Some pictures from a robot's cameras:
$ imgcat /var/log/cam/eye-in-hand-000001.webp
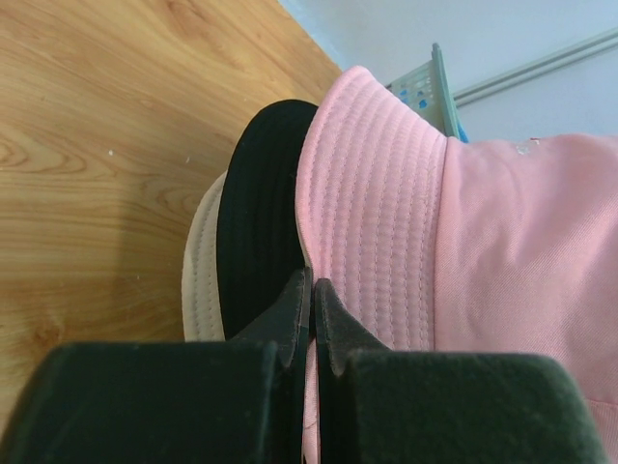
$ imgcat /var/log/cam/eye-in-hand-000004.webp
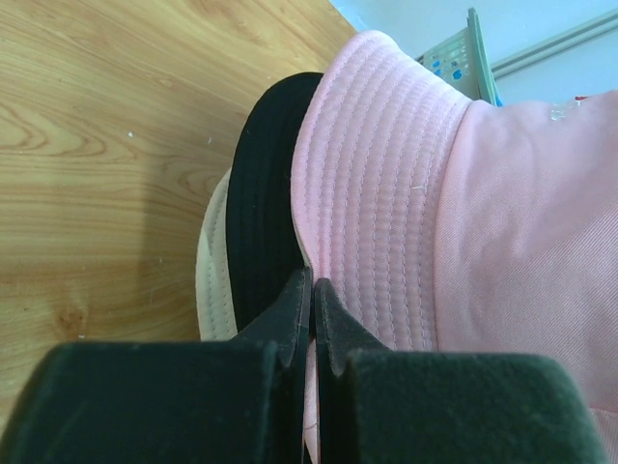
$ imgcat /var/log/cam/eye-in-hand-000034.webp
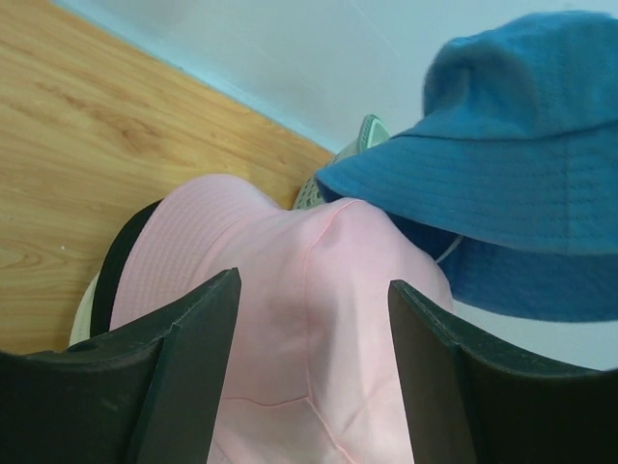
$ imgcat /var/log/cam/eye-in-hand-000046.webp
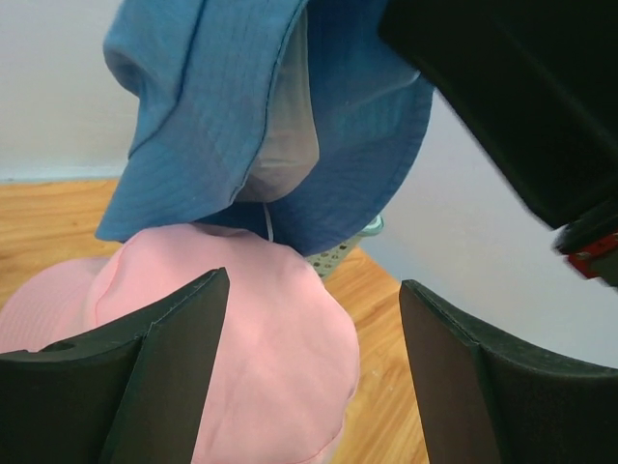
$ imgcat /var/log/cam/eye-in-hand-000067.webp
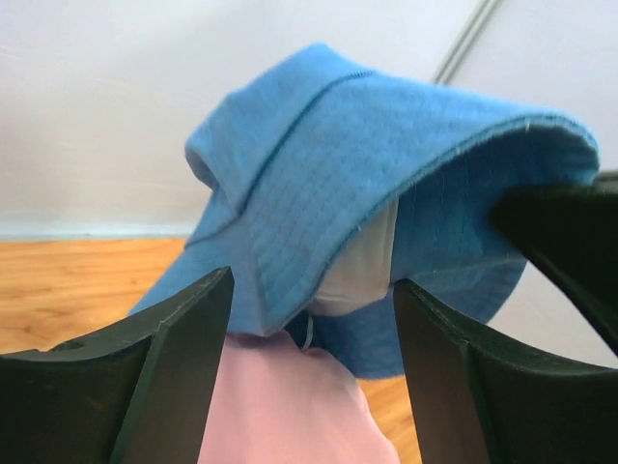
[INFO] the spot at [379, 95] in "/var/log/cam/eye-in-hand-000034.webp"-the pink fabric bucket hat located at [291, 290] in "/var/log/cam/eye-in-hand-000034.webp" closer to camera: the pink fabric bucket hat located at [291, 290] in "/var/log/cam/eye-in-hand-000034.webp"
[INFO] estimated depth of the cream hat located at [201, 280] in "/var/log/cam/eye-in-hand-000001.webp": 166 mm
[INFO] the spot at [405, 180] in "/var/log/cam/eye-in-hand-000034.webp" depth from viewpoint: 207 mm
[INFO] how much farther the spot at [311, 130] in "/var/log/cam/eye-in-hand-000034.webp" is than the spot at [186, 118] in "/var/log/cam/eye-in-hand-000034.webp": 267 mm
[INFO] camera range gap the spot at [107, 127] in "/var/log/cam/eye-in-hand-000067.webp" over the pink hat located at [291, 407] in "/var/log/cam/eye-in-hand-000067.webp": 327 mm
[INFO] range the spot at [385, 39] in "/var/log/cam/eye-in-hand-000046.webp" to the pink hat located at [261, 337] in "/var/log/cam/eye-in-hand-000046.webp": 147 mm
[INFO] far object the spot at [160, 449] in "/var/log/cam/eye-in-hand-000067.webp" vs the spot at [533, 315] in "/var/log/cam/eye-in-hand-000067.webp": the spot at [533, 315] in "/var/log/cam/eye-in-hand-000067.webp"
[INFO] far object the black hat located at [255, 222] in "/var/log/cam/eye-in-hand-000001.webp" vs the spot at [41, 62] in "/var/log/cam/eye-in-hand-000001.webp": the spot at [41, 62] in "/var/log/cam/eye-in-hand-000001.webp"
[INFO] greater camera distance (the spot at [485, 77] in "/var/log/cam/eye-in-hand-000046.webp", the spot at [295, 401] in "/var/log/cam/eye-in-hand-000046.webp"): the spot at [295, 401] in "/var/log/cam/eye-in-hand-000046.webp"
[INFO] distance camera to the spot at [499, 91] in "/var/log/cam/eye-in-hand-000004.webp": 849 mm
